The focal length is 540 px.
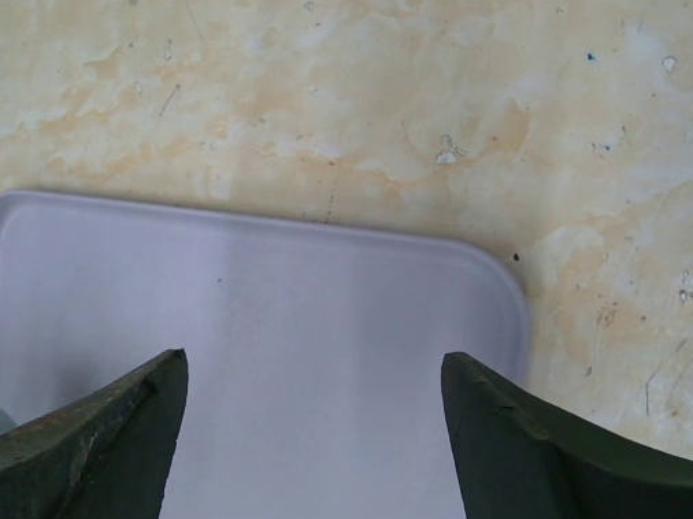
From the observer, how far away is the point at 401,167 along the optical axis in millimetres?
231

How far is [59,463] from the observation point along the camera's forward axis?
7.6cm

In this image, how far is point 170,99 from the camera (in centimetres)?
27.4

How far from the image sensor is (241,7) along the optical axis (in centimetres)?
26.0

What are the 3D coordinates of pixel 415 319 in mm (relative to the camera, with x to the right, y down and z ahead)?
(29, 25, 224)

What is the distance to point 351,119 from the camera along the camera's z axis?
239mm

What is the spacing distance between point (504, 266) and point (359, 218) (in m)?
0.065

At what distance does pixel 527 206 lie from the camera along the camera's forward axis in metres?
0.213

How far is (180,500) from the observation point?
26.3 cm

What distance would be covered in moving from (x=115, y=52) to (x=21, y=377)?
0.631 feet

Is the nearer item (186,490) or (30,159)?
(186,490)

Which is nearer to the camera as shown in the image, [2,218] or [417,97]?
[417,97]

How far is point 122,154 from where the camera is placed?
0.930 ft

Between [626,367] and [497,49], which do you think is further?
[497,49]

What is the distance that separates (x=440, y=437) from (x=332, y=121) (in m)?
0.144

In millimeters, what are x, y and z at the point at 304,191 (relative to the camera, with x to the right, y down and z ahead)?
(-19, -31, 246)

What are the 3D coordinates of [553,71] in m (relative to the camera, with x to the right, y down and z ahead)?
(0.079, -0.072, 0.211)

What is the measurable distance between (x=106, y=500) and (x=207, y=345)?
170mm

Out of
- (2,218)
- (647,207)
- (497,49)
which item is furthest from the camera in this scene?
(2,218)

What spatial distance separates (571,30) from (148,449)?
0.205m

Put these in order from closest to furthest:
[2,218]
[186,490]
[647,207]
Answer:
[647,207] → [186,490] → [2,218]

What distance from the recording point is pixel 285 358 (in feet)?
0.804

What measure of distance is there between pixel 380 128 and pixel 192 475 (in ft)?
0.625
